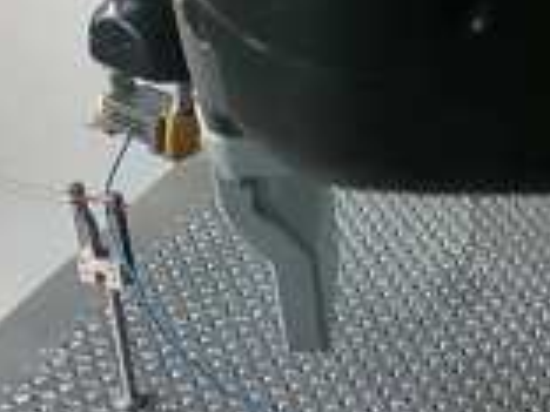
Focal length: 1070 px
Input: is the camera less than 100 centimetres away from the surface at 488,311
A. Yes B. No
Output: A. Yes
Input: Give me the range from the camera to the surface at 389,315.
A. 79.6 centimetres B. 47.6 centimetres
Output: A. 79.6 centimetres
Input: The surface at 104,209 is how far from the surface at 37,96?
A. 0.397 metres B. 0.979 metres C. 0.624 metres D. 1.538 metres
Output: D. 1.538 metres
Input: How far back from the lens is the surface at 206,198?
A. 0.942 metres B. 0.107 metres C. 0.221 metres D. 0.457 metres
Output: A. 0.942 metres
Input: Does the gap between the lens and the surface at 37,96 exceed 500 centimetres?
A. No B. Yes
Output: A. No
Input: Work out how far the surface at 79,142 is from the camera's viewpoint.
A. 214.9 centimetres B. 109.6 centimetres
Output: A. 214.9 centimetres
